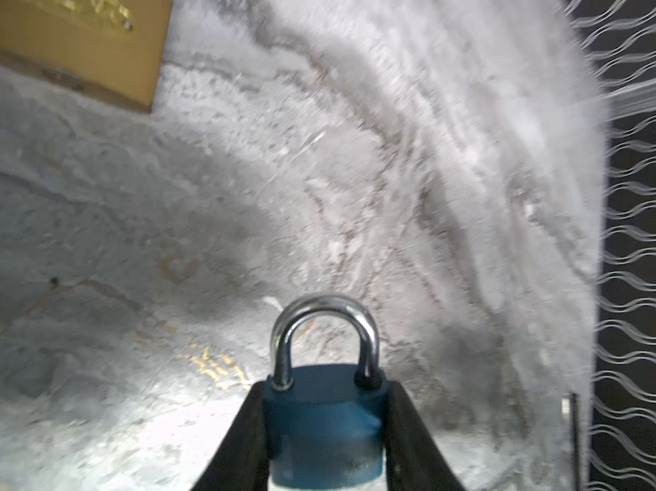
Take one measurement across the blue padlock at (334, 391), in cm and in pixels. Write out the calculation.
Physical size ≈ 3.6 cm
Endpoints: (264, 391), (388, 391)
Apparent size = 388 - 264 = 124 px
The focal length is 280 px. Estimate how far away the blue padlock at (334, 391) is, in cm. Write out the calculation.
Depth = focal length · physical size / apparent size = 280 · 3.6 / 124 = 8.1 cm
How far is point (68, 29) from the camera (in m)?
0.097
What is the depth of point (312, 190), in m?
0.169
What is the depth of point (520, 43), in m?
0.331
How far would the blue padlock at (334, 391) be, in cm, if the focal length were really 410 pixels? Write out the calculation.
Depth = focal length · physical size / apparent size = 410 · 3.6 / 124 = 11.9 cm
